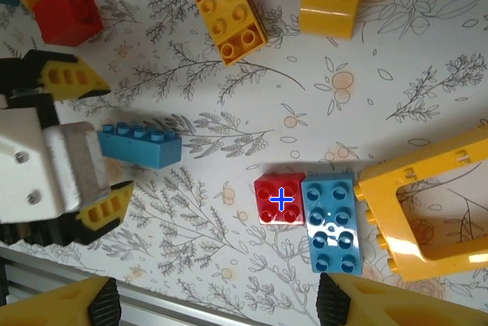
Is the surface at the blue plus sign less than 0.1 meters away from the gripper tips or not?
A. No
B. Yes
A.
